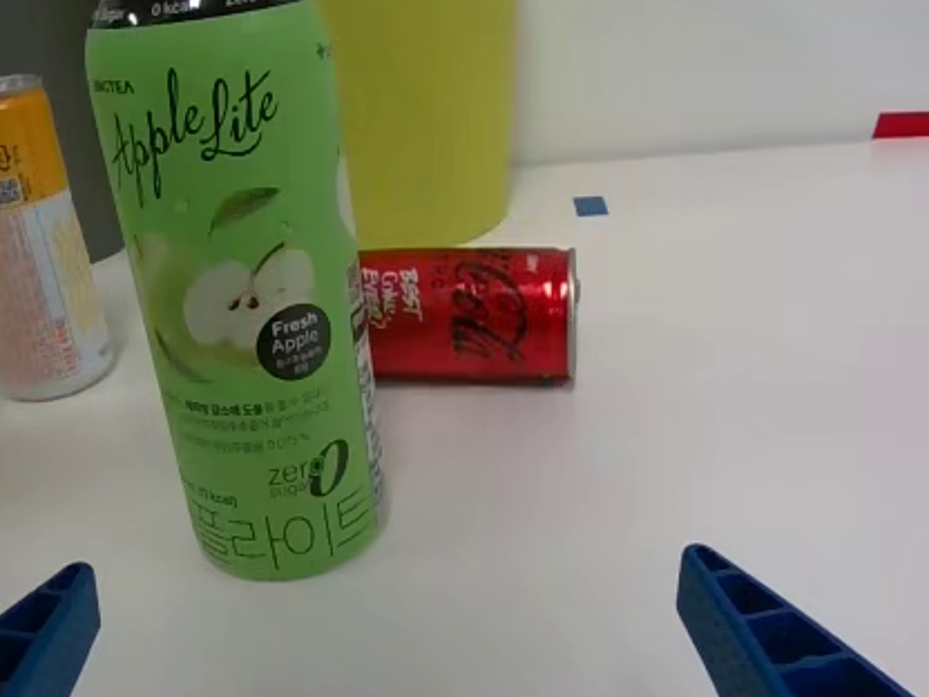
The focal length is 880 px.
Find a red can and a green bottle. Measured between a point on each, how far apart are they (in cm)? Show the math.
Red can: at (481, 316), depth ≈ 34.1 cm
Green bottle: at (215, 103), depth ≈ 20.3 cm
Offset across the image ≈ 8.9 cm
Depth offset = 34.1 - 20.3 = 13.8 cm
Distance = √(offset across the image² + depth offset²) = √(8.9² + 13.8²) = 16.4 cm
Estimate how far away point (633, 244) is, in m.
0.494
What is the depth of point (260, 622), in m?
0.254
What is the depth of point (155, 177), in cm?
21.1
